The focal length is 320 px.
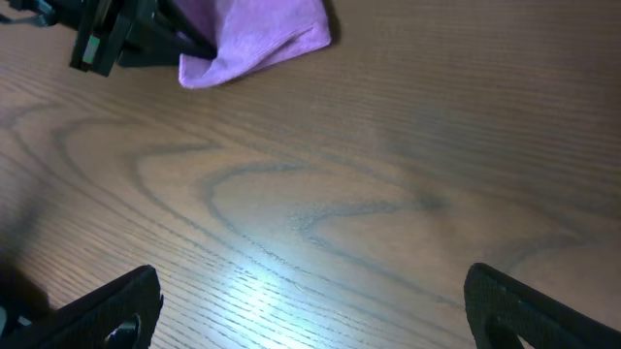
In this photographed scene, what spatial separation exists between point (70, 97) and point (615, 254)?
50.5 cm

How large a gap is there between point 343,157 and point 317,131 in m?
0.031

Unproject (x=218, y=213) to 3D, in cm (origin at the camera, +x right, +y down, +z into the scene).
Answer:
(-7.8, 3.6, 27.6)

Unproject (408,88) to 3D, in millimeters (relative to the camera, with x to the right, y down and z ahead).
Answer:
(78, -66, 245)

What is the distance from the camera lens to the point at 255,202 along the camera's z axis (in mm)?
268

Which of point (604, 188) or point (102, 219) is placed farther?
point (102, 219)

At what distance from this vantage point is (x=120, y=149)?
32.1cm

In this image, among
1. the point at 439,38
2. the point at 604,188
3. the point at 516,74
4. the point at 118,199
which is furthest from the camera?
the point at 118,199

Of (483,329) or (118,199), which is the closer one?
(483,329)

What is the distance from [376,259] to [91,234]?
282mm

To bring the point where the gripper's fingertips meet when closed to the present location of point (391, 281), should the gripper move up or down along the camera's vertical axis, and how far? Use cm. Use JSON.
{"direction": "down", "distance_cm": 4.4}

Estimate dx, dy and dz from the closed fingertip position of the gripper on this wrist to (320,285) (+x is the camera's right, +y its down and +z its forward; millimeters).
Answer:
(10, 51, 146)

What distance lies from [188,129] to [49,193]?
18.5 centimetres

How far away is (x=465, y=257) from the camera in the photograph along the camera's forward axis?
8.48 inches

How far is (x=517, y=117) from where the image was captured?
21.9cm

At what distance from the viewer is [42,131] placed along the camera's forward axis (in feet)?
1.181

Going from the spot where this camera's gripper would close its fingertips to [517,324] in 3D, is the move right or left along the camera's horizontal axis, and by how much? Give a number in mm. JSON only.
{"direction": "right", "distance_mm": 45}

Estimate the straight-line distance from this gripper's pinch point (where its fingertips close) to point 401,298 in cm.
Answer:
15.4

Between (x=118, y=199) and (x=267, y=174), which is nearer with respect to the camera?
(x=267, y=174)

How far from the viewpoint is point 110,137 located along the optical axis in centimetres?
32.8

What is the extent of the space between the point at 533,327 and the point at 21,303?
439 millimetres

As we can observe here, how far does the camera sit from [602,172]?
20.0cm

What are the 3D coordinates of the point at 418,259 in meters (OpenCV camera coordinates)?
(0.079, 0.062, 0.224)

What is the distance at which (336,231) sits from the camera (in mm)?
244

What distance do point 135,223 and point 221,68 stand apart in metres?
0.169

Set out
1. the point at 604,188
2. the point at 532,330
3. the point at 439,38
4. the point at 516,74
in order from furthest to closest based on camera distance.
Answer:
the point at 439,38 → the point at 516,74 → the point at 604,188 → the point at 532,330

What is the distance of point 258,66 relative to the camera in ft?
0.934
